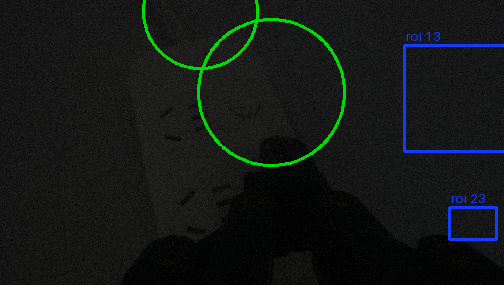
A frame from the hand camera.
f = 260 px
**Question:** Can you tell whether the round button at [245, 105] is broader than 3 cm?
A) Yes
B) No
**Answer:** B

